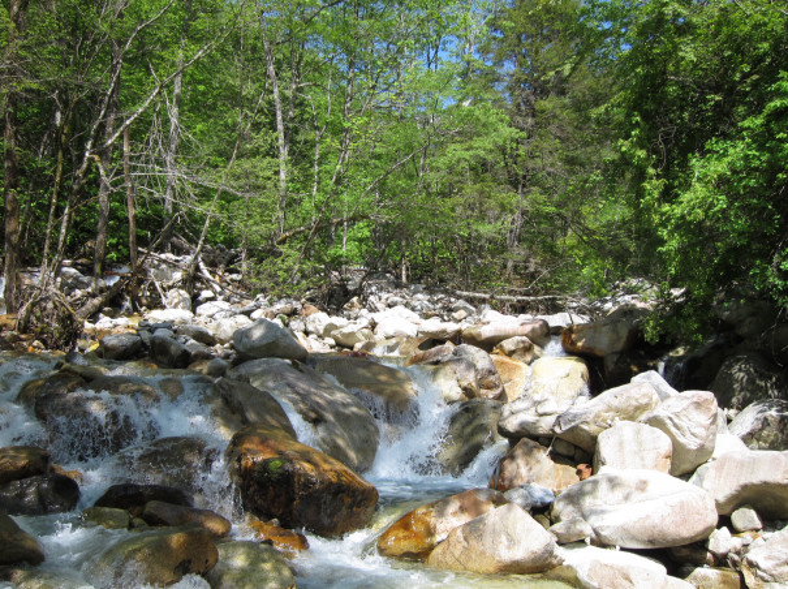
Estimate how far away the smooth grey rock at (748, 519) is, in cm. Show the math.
Edges: (730, 519), (761, 519)
Real size ≈ 26.2 cm
Apparent size = 761 − 730 = 31 px
Focal length ≈ 540 px
Depth = focal length × real size ÷ apparent size = 540 × 26.2 ÷ 31 = 456.4 cm
